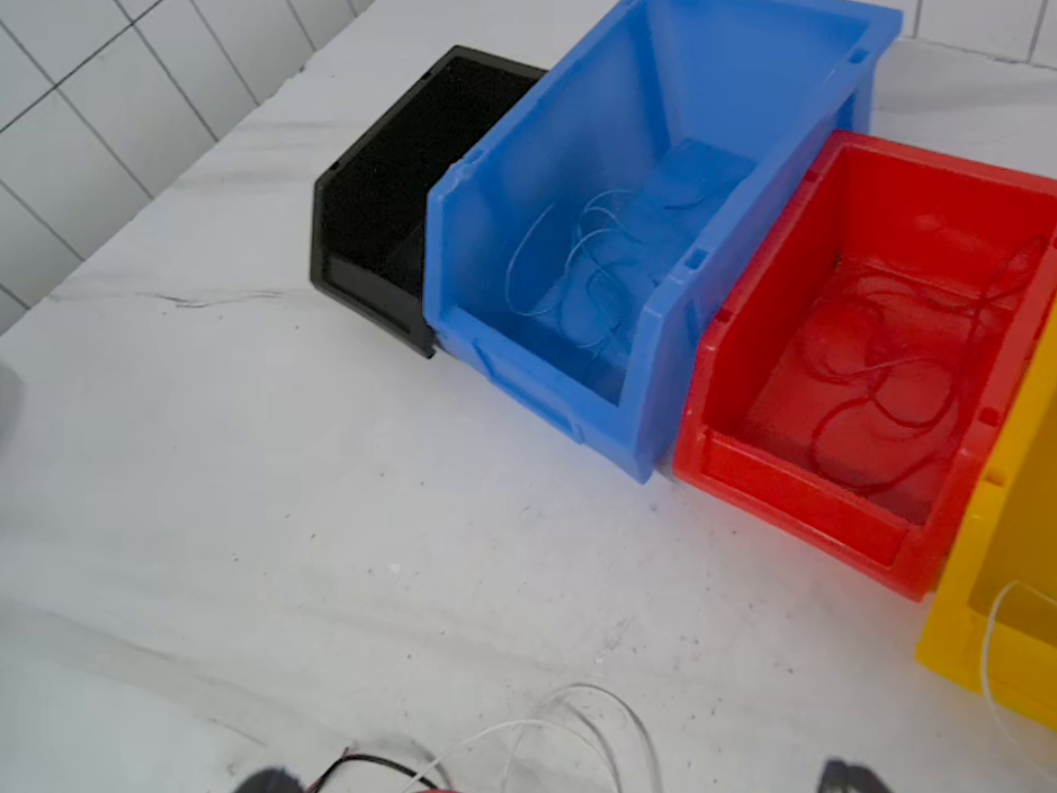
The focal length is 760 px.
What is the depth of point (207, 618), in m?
0.426
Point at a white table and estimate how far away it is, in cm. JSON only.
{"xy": [270, 541], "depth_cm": 44.4}
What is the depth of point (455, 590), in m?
0.396
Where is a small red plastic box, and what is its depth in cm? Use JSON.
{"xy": [798, 496], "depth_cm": 33.3}
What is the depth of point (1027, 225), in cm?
35.5
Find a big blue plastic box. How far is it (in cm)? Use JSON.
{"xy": [517, 355], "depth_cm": 39.9}
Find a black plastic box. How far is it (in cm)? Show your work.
Position in the image: (376, 204)
Endpoints: (359, 311), (462, 46)
Span in the image = √((462 − 359)² + (311 − 46)²) = 284 px
Physical span ≈ 18.8 cm
Depth = focal length × physical span ÷ span in the image = 760 × 18.8 ÷ 284 = 50.3 cm
